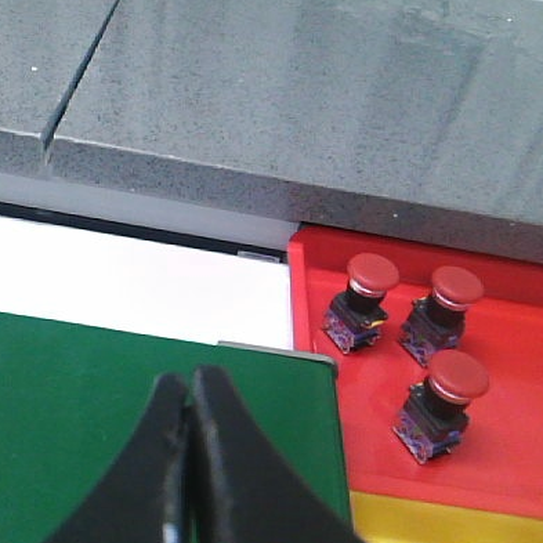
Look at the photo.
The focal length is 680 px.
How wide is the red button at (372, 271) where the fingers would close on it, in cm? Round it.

4 cm

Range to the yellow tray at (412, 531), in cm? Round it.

42 cm

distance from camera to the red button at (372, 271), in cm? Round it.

50 cm

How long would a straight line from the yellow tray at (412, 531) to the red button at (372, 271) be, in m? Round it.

0.17 m

